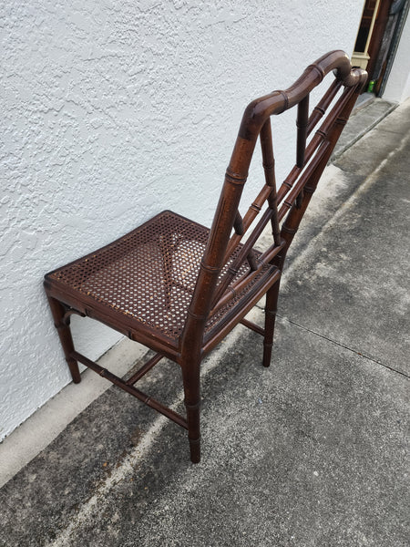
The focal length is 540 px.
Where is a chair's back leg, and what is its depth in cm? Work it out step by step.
Pixel: (192, 404)
Opposite edges: (190, 358), (195, 462)
Span in pixels = √((195 − 190)² + (462 − 358)²) = 104 px
True span ≈ 22.7 cm
Distance from the camera = focal length × true span / span in pixels = 540 × 22.7 / 104 = 117.9 cm
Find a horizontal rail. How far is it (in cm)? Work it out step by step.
Pixel: (131, 389)
Opposite edges: (71, 352), (187, 425)
Span in pixels = √((187 − 71)² + (425 − 352)²) = 137 px
True span ≈ 32.7 cm
Distance from the camera = focal length × true span / span in pixels = 540 × 32.7 / 137 = 128.9 cm
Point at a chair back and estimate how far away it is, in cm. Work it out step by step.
Pixel: (271, 196)
Opposite edges: (189, 330), (342, 51)
Span in pixels = √((342 − 189)² + (330 − 51)²) = 318 px
True span ≈ 58.4 cm
Distance from the camera = focal length × true span / span in pixels = 540 × 58.4 / 318 = 99.2 cm
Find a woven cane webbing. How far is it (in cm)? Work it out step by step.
Pixel: (148, 273)
Opposite edges: (51, 279), (266, 268)
Span in pixels = √((266 − 51)² + (279 − 268)²) = 215 px
True span ≈ 51.9 cm
Distance from the camera = focal length × true span / span in pixels = 540 × 51.9 / 215 = 130.4 cm
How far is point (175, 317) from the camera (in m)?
1.161
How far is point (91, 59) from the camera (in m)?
1.168
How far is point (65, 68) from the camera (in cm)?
112.3
